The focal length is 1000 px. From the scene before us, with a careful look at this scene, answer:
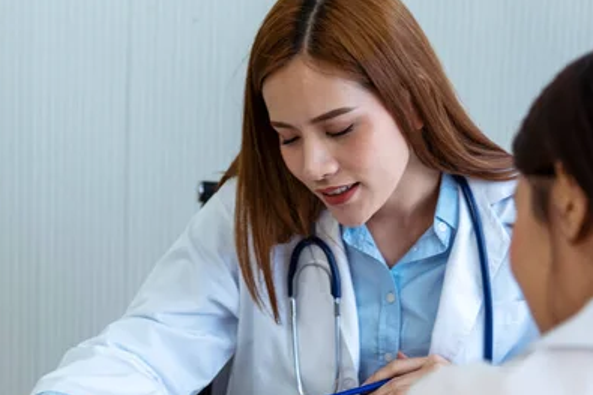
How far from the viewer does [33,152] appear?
2265 millimetres

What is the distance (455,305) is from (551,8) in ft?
3.94

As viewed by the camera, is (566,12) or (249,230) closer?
(249,230)

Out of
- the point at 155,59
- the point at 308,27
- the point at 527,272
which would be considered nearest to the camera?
the point at 527,272

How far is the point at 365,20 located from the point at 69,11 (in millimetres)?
1037

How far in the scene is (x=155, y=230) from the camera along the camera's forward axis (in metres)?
2.35

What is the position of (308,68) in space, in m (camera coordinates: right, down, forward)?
(0.02, -0.18, 1.39)

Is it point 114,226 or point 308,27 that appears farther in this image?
point 114,226

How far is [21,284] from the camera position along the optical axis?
2310 millimetres

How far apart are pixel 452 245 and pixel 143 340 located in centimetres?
49

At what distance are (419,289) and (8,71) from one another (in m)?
1.17

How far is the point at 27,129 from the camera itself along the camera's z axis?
226 cm

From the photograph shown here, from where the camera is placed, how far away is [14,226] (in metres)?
2.28

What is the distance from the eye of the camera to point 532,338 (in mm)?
1526

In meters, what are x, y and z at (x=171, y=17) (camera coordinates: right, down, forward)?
(-0.29, -0.41, 2.28)

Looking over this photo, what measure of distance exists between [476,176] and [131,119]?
3.25 ft

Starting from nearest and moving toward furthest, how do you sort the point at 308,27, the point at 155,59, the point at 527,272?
the point at 527,272
the point at 308,27
the point at 155,59

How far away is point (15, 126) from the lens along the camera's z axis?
7.39ft

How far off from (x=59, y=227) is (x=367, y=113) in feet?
3.65

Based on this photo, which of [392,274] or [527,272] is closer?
[527,272]

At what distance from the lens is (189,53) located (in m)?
2.30

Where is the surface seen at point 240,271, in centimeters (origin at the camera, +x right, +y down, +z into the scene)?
(-9, 11, 154)

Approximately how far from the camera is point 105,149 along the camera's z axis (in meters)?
2.29
